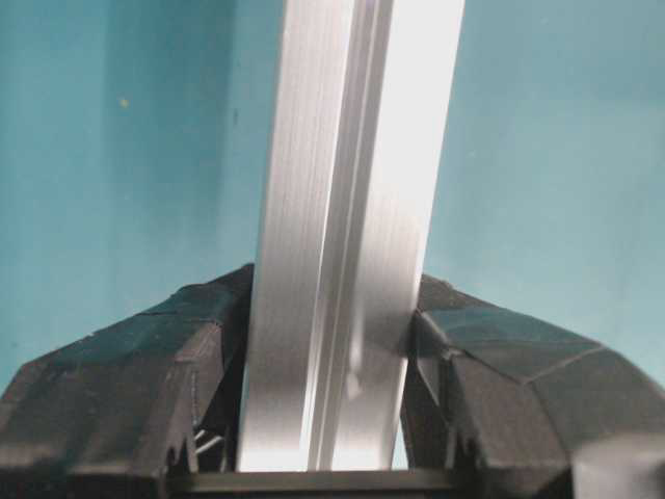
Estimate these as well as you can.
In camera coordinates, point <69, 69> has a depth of 0.298 m.
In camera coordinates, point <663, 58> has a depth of 0.305 m.
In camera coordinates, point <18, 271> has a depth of 0.317 m.
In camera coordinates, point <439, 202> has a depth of 0.324 m.
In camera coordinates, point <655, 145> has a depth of 0.314 m.
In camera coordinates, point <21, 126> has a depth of 0.303 m.
